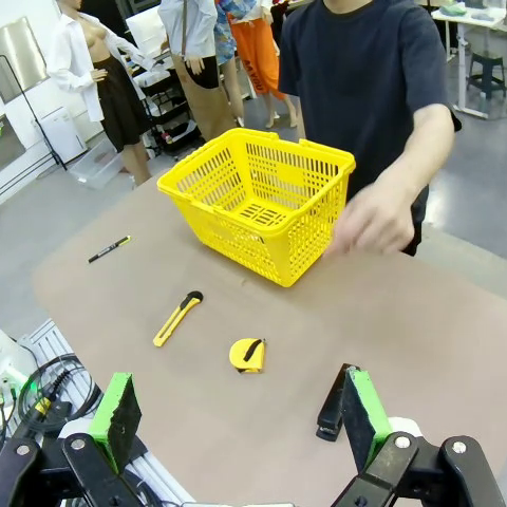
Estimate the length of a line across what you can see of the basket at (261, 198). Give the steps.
True size ~ 27.4 cm
Edges: (223, 253), (279, 140)
Size in the image = sqrt((279 - 223)**2 + (253 - 140)**2) = 126 px
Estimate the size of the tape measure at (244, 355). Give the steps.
True size ~ 6.1 cm
Edges: (229, 355), (264, 355)
Size in the image = 264 - 229 = 35 px
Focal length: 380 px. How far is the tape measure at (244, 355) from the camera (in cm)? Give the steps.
Distance = focal length * true size / size in the image = 380 * 6.1 / 35 = 66.2 cm
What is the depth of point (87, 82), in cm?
191.1
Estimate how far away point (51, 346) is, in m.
0.997
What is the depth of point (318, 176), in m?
0.768
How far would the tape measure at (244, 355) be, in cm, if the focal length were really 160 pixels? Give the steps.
Distance = focal length * true size / size in the image = 160 * 6.1 / 35 = 27.9 cm
